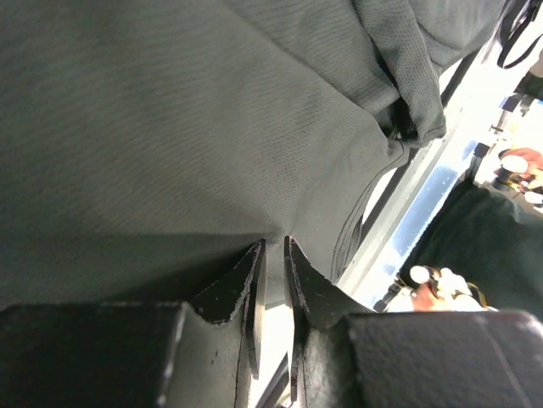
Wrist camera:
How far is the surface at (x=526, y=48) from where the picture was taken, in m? 0.38 metres
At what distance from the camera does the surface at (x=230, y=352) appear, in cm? 6 centimetres
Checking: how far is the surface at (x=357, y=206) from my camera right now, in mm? 224 millimetres
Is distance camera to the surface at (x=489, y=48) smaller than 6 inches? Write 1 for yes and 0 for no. 0
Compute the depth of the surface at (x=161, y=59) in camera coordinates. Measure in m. 0.07 metres
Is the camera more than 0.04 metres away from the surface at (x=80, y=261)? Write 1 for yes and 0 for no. 1
